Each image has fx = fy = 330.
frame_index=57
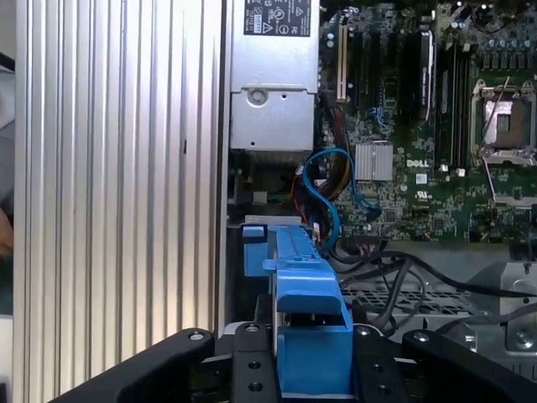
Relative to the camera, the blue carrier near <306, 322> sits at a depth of 10.4 cm.
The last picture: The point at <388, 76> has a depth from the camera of 38.6 cm.
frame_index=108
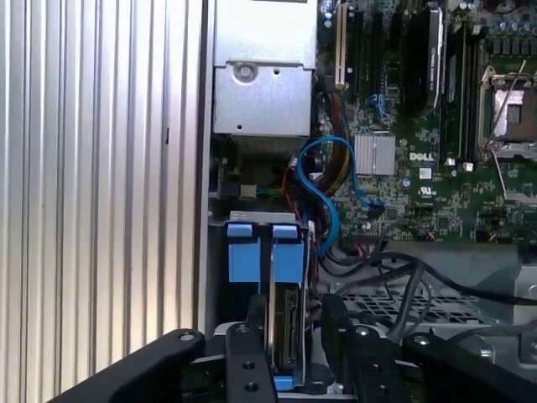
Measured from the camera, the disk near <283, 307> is 23.1 cm away.
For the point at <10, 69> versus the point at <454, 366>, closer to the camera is the point at <454, 366>.
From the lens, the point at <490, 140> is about 35.5 cm away.
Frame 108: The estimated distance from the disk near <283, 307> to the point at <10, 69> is 40.7 cm.
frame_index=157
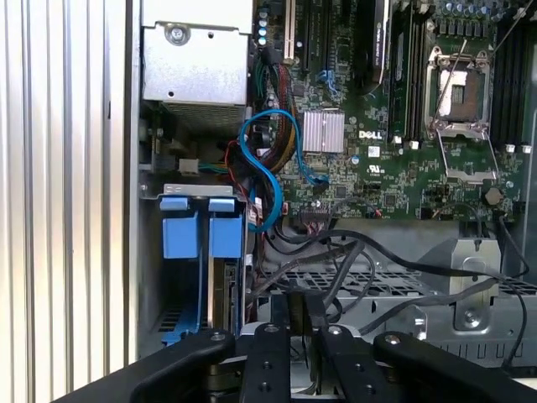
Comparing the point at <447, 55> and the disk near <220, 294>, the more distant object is the point at <447, 55>.
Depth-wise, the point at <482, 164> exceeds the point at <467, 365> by 28.8 cm.
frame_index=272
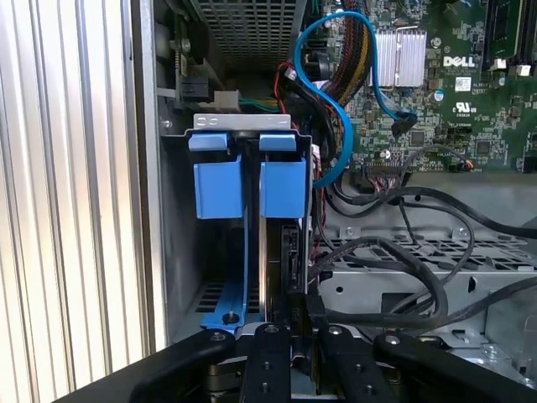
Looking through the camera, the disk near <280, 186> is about 15.4 cm away.
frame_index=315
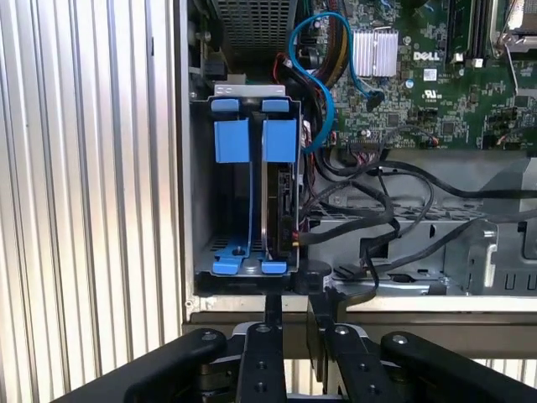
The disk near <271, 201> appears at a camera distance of 21.9 cm.
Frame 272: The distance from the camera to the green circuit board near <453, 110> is 27.9 cm.
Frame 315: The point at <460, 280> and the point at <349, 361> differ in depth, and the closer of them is the point at <349, 361>.
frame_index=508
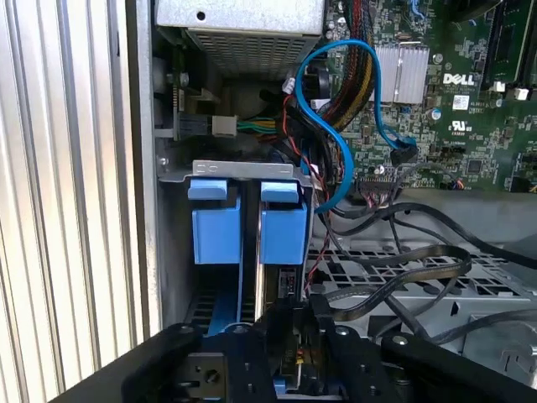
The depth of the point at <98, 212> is 30.9 cm.
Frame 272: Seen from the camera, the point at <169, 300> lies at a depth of 16.8 cm.
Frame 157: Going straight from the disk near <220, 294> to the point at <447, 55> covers 34.7 cm.
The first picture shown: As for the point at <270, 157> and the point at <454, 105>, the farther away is the point at <454, 105>.
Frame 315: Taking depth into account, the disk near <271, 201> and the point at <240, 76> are 10.6 cm apart.
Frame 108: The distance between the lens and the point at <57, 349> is 38.5 cm.
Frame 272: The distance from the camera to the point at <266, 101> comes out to 22.1 cm.
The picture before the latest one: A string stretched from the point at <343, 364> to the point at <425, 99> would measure 32.2 cm.
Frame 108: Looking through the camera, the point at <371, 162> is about 35.2 cm away.
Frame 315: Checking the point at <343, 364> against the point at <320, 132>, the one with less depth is the point at <343, 364>.
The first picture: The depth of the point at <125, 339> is 42.5 cm.
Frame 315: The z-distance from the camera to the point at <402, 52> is 32.9 cm.
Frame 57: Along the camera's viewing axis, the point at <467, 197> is 39.2 cm out.
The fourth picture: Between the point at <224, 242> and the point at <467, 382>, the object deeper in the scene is the point at <224, 242>.
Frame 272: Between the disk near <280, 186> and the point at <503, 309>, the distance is 16.9 cm.
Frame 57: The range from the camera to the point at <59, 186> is 42.6 cm.
